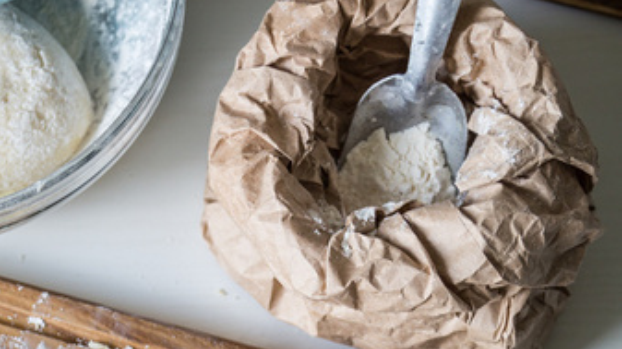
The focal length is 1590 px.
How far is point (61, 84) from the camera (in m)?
0.612
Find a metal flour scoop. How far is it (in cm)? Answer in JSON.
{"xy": [421, 71], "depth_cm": 58.8}
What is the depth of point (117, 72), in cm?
63.0
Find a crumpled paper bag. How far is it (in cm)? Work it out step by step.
Position in the image: (399, 252)
Opposite edges: (251, 41), (550, 322)
Apparent size = √((550 - 251)² + (322 - 41)²) = 410 px
Real size ≈ 15.0 cm
Depth = focal length × real size / apparent size = 1590 × 15.0 / 410 = 58.2 cm
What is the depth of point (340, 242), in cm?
56.5
